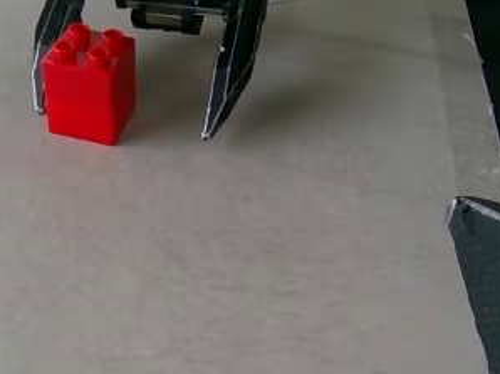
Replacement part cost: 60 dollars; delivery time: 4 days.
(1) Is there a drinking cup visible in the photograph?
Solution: No, there is no drinking cup visible in the photograph.
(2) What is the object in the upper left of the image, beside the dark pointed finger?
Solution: A red toy building block
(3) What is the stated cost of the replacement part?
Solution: 60 dollars
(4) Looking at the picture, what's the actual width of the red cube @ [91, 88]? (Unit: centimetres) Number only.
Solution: 3.9
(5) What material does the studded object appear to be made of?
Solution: It appears to be made of plastic.
